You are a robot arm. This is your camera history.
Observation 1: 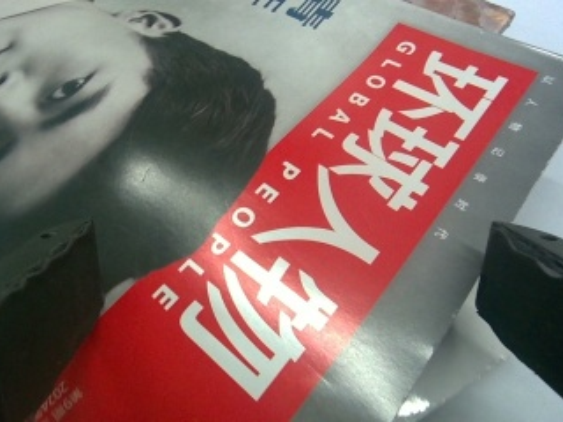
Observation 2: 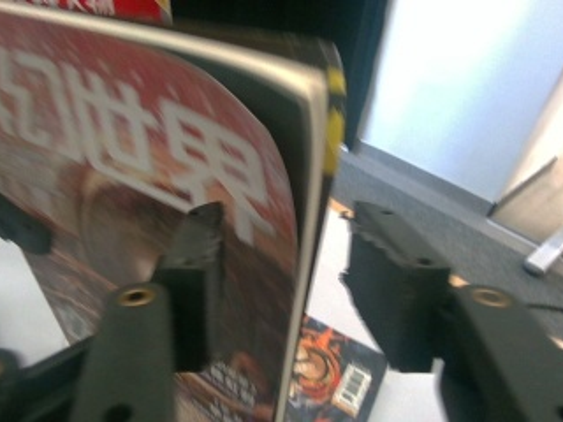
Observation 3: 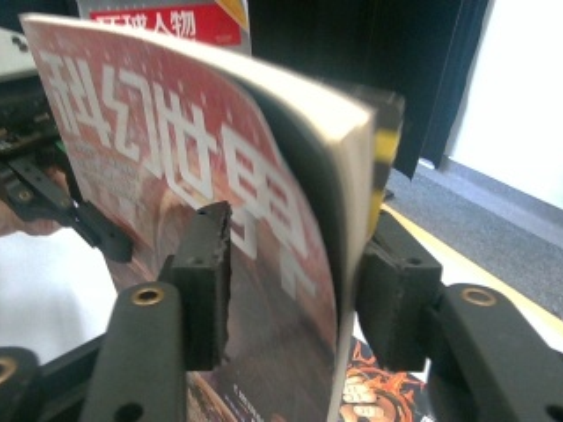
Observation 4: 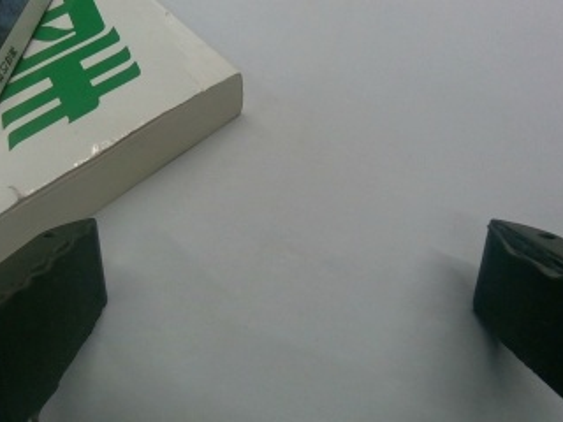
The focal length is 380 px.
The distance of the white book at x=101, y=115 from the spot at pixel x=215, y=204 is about 3.8 cm.
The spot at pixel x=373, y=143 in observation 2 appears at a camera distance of 206.3 cm.
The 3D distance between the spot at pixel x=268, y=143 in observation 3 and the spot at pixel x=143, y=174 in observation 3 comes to 8.5 cm.
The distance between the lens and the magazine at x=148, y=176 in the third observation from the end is 13.2 cm.
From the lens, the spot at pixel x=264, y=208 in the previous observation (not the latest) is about 10.8 cm away.
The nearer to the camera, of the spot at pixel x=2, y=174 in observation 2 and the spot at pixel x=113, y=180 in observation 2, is the spot at pixel x=113, y=180 in observation 2.
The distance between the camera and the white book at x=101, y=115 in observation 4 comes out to 9.6 cm.
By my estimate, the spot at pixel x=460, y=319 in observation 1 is 10.8 cm from the camera.
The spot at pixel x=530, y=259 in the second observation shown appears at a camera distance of 150.3 cm.
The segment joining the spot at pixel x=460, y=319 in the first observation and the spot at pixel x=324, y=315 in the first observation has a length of 4.8 cm.
